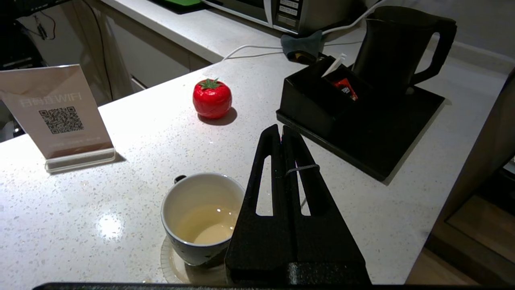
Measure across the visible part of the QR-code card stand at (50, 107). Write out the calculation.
True size ≈ 15.9 cm
Opposite edges: (34, 68), (75, 167)
Size in the image = √((75 − 34)² + (167 − 68)²) = 107 px
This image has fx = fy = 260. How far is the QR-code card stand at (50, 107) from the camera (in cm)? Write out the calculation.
Distance from the camera = focal length × true size / size in the image = 260 × 15.9 / 107 = 38.6 cm
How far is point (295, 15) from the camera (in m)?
0.752
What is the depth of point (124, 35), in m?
1.171
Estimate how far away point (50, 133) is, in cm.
38.5
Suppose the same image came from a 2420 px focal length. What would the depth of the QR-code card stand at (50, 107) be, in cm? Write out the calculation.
Distance from the camera = focal length × true size / size in the image = 2420 × 15.9 / 107 = 359.6 cm
